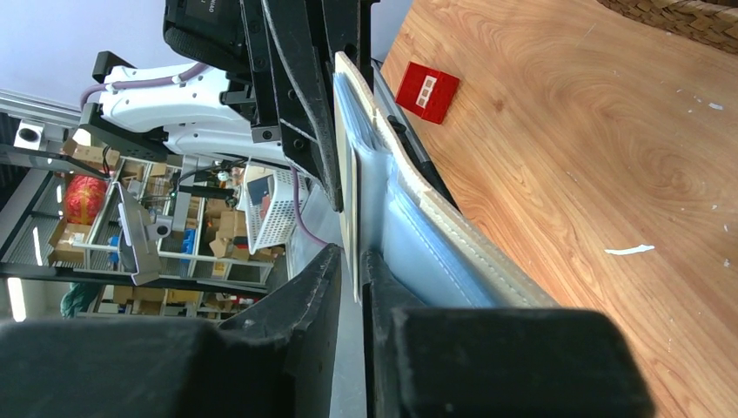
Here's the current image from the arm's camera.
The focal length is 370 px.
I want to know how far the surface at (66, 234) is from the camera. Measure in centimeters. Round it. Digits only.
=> 386
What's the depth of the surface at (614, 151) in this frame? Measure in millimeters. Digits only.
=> 291
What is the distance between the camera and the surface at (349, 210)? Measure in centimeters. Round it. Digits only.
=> 15
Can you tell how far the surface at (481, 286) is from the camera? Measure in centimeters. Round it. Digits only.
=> 8
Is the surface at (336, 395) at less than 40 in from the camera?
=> yep
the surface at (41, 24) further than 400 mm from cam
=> yep
